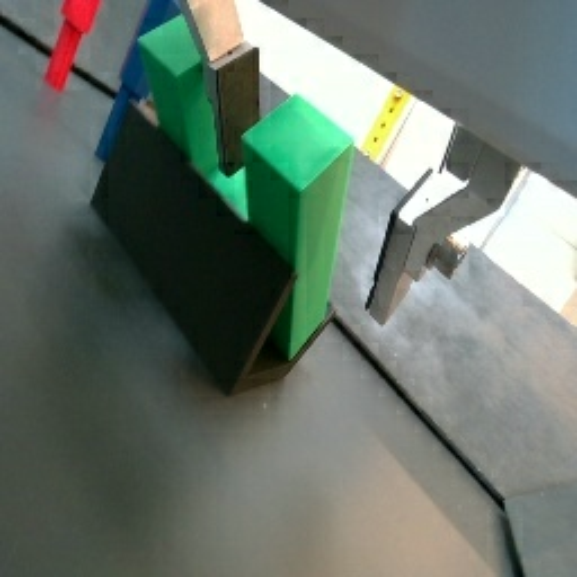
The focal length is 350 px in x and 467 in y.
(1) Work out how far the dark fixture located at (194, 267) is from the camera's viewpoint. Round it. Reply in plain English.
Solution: Along the camera's viewing axis, the dark fixture located at (194, 267) is 16 cm out.
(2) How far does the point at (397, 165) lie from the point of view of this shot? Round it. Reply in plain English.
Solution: The point at (397, 165) is at a depth of 55 cm.
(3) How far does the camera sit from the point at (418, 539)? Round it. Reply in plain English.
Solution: In camera coordinates, the point at (418, 539) has a depth of 17 cm.
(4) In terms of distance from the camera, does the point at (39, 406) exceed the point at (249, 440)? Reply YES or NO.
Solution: NO
